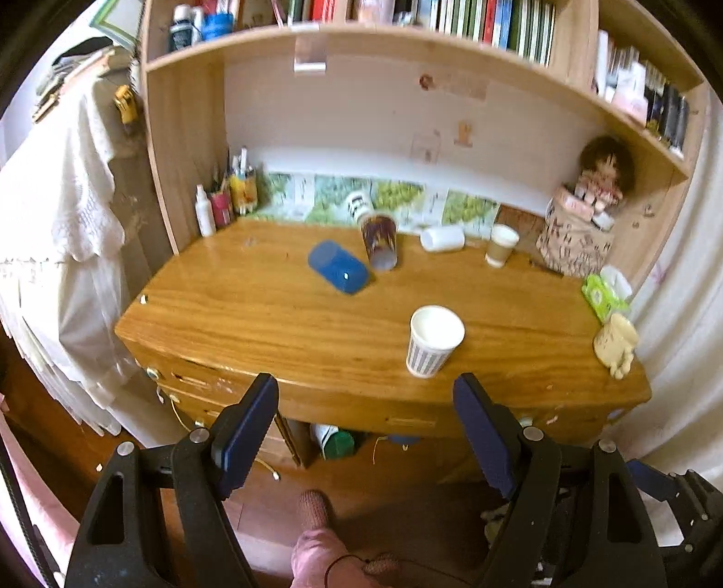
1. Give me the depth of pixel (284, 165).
27.9in
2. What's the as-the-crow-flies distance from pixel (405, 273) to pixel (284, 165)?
18.2in
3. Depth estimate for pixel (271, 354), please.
15.7in
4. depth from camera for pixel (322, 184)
28.9in
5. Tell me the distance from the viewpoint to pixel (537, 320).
19.6in
